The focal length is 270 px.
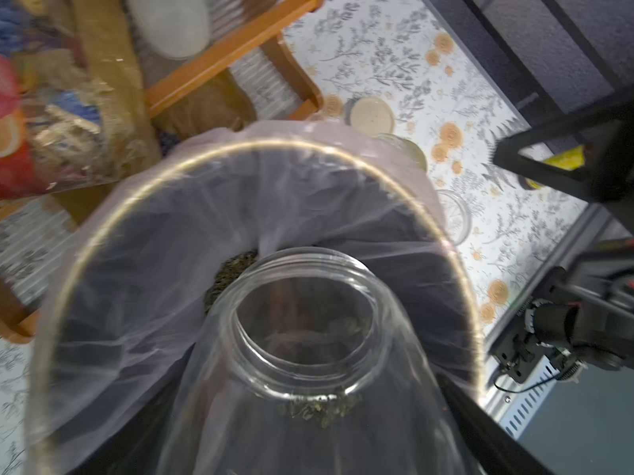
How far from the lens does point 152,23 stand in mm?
222

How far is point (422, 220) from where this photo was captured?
15.7 cm

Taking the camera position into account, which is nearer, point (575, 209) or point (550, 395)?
point (550, 395)

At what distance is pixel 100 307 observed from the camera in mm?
128

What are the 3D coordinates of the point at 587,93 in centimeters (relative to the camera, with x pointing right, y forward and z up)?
(47.3, 48.6, 23.7)

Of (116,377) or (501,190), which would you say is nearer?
(116,377)

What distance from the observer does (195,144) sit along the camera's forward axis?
137 millimetres

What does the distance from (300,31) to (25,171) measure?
440mm

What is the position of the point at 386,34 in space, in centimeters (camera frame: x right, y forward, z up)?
(12.6, 49.5, 35.0)

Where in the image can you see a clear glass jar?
(304, 328)

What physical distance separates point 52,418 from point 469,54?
753mm

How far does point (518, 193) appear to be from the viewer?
503 millimetres

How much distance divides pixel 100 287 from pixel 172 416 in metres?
0.087

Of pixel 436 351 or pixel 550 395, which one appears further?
pixel 550 395

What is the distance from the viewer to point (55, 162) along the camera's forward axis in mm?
183

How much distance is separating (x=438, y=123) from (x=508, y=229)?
0.708 ft

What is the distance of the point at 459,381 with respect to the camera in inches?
6.18

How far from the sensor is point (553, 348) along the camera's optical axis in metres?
0.450
